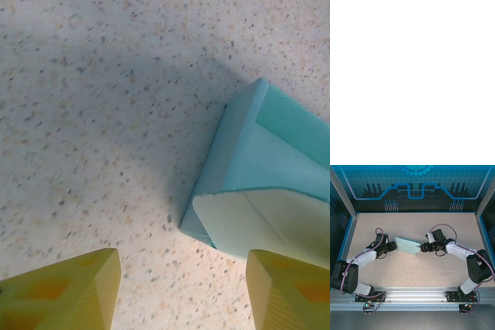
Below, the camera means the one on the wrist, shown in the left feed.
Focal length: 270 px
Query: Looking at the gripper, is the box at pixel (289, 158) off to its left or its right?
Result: right
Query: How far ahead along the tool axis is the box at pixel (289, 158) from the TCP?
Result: approximately 0.128 m
